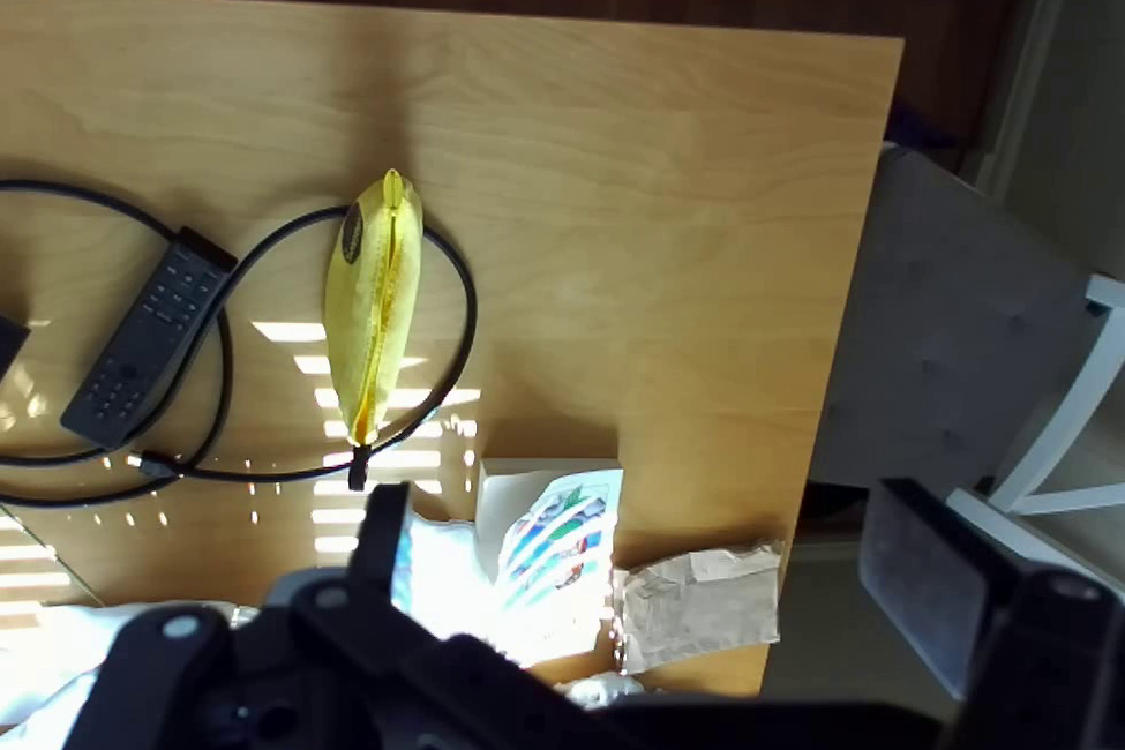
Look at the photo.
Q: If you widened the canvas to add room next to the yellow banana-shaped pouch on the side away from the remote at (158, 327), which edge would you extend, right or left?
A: right
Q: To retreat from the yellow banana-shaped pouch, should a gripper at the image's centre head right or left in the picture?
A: right
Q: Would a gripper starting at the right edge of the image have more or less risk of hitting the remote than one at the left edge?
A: less
